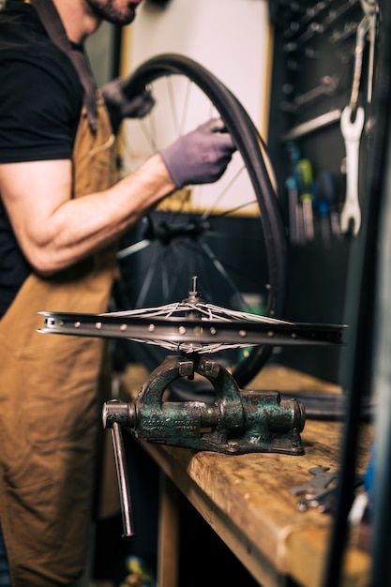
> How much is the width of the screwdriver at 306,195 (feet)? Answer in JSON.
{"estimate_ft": 0.1}
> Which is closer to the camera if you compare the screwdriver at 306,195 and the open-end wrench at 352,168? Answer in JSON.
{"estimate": "open-end wrench"}
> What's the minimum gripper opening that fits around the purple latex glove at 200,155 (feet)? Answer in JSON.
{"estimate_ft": 0.3}
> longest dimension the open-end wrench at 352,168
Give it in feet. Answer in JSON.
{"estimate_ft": 0.9}
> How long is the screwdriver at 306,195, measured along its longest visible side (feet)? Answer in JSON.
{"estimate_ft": 0.7}
